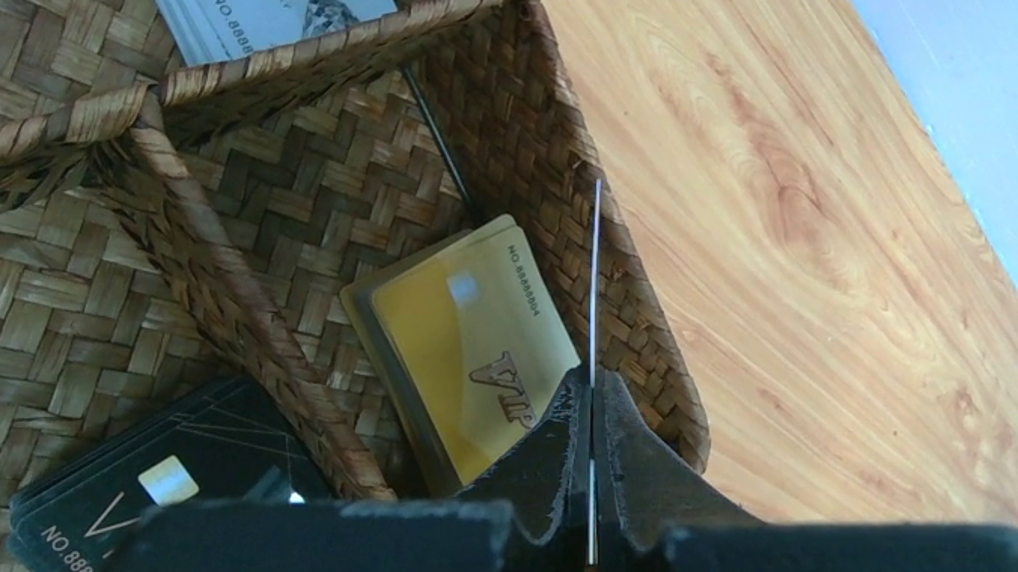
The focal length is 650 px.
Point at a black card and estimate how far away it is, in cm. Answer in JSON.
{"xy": [145, 485], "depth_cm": 14.9}
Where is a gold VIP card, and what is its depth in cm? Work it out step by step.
Position in the image: (467, 349)
Edges: (390, 394), (559, 317)
Apparent size = sqrt((559 - 390)^2 + (394 - 317)^2) = 186 px
True size ≈ 5.9 cm
Depth = focal length * true size / apparent size = 650 * 5.9 / 186 = 20.6 cm
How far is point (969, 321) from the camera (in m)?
0.56
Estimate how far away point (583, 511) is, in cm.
7.6
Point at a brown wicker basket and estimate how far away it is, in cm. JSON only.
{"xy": [627, 319], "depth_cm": 20.3}
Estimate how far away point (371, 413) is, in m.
0.21
